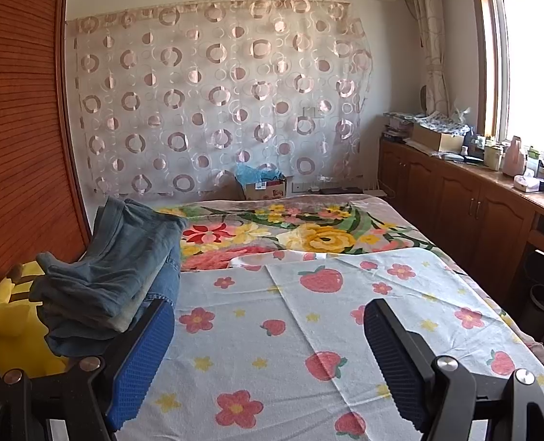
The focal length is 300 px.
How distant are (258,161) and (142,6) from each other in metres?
1.508

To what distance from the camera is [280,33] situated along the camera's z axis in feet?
6.099

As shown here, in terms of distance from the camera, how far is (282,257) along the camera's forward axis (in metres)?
0.868

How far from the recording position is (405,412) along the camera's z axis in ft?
0.217

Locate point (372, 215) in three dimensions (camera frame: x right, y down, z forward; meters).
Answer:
(0.500, -0.025, 1.446)

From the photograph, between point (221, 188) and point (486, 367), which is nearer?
point (486, 367)

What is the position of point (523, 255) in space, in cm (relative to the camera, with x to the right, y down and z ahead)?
(125.1, 15.7, 109.5)

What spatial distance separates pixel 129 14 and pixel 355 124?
75.37 inches

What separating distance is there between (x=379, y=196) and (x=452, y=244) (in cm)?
76.7

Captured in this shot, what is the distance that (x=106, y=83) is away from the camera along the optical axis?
173.1 centimetres

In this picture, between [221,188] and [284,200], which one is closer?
[284,200]

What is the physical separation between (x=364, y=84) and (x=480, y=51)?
3.205 ft

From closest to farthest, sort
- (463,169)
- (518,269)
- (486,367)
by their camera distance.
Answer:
(486,367), (518,269), (463,169)

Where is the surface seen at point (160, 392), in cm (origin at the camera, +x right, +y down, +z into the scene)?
(-13.0, 19.9, 29.0)

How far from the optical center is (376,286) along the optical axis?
0.478 metres

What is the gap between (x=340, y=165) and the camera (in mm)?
2303

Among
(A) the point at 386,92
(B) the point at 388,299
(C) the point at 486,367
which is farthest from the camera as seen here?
(A) the point at 386,92

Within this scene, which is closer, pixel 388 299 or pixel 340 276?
pixel 388 299

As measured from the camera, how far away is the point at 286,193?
2.138 meters

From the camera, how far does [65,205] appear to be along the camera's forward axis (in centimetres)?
102.8

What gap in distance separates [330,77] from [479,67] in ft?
3.726

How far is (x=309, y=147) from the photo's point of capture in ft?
7.267

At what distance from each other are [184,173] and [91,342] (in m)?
1.936
